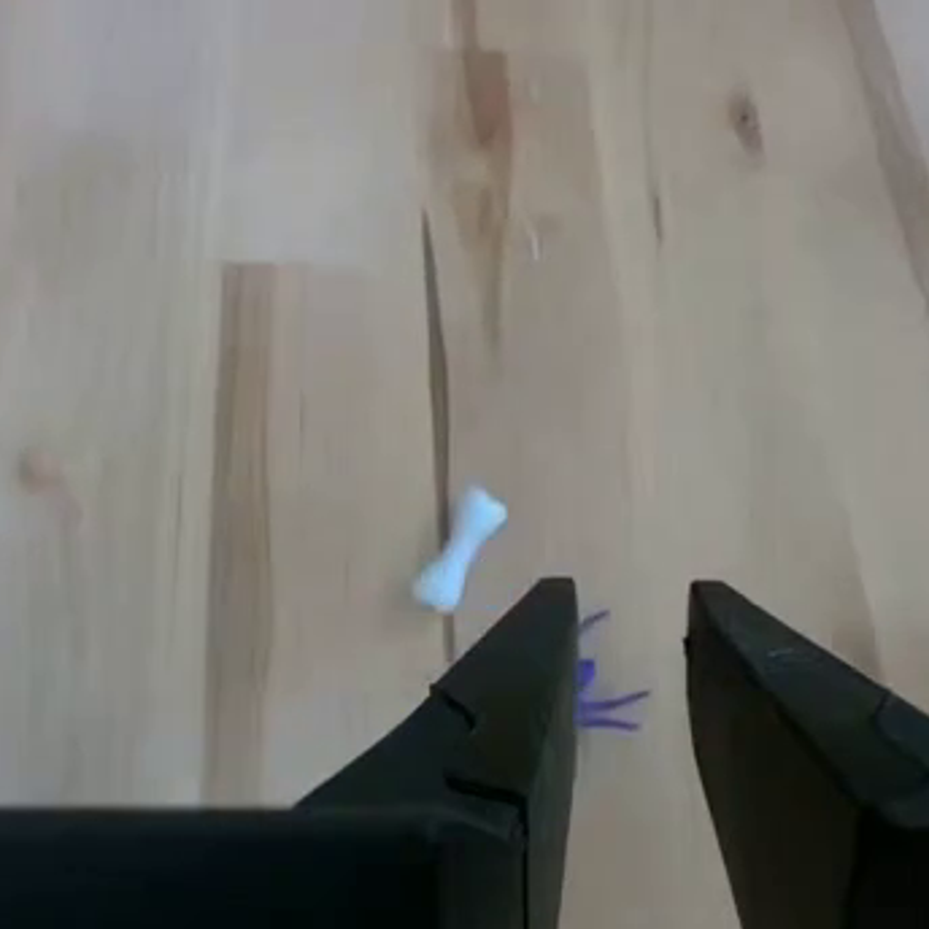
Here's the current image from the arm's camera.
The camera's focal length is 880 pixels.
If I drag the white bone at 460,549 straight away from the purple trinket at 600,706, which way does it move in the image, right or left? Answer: Left.
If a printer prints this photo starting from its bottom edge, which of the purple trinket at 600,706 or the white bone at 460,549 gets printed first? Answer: The purple trinket.
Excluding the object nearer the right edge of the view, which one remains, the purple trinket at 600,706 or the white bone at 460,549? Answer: The white bone.
